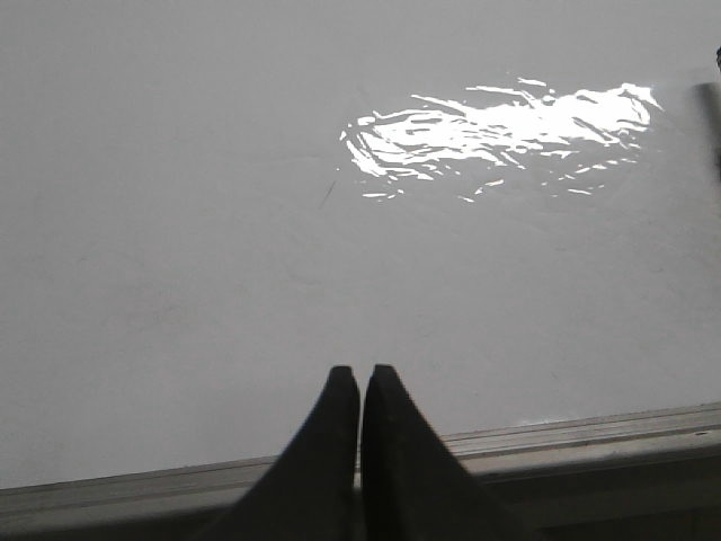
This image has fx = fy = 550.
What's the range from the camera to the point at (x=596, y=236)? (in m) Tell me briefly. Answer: The depth is 0.280 m.
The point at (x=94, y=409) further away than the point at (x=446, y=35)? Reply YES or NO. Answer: NO
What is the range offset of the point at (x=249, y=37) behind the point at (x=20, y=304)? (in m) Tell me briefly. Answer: Depth difference is 0.049 m.
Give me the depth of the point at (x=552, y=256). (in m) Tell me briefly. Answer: Roughly 0.277 m.
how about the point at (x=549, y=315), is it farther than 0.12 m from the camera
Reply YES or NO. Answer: YES
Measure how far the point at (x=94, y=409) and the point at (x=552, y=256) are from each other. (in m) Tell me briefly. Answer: Around 0.227 m.
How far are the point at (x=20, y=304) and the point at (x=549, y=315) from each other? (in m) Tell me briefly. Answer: Close to 0.252 m.
